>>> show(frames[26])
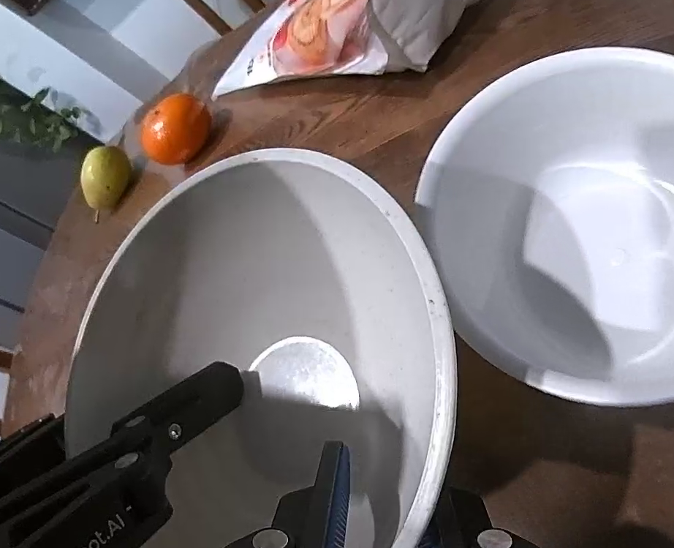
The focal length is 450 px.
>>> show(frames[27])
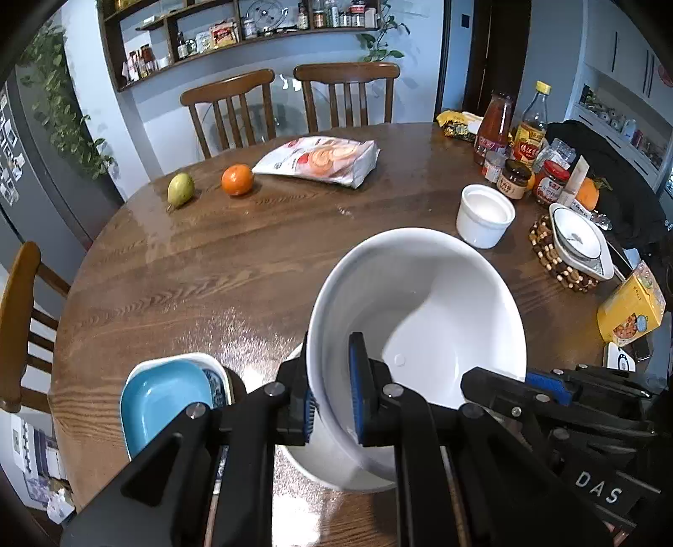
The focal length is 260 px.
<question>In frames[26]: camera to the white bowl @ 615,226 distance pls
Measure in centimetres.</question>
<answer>14.0 centimetres</answer>
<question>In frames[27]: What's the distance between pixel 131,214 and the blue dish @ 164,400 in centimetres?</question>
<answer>46.8 centimetres</answer>
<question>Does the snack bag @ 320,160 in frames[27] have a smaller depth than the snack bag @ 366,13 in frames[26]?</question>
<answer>Nope</answer>
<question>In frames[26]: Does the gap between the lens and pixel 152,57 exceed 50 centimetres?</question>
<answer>Yep</answer>
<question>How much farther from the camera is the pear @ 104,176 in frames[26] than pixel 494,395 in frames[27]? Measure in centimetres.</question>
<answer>31.0 centimetres</answer>
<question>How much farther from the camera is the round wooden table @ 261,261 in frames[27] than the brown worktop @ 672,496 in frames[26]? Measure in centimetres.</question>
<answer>24.6 centimetres</answer>
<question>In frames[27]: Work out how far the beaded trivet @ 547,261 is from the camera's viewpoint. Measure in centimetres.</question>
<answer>31.3 centimetres</answer>
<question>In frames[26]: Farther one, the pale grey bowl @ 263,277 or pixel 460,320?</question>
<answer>The pale grey bowl @ 263,277</answer>
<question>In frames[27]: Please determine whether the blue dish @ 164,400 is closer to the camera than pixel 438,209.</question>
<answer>Yep</answer>
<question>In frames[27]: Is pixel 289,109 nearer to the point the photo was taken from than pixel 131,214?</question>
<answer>Nope</answer>
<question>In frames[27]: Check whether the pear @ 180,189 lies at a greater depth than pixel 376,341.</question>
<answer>Yep</answer>
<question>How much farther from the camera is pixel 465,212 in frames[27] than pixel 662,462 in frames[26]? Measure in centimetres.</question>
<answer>21.1 centimetres</answer>
